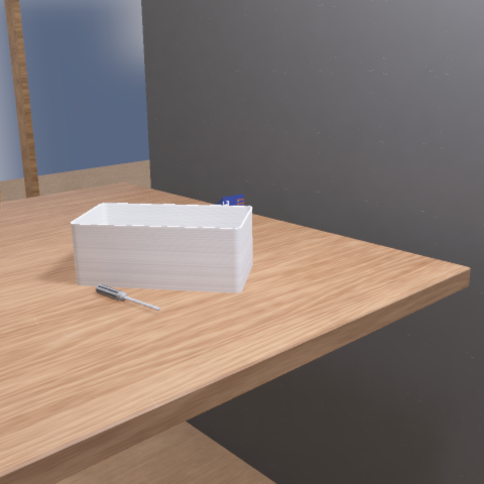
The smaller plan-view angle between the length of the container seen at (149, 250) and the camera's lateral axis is 8°.
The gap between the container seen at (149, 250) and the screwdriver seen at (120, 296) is 18 mm.
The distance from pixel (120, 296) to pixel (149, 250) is 73 mm.
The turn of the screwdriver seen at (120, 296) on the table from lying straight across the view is 38°.
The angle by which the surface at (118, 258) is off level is 90°.
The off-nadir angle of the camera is 73°.
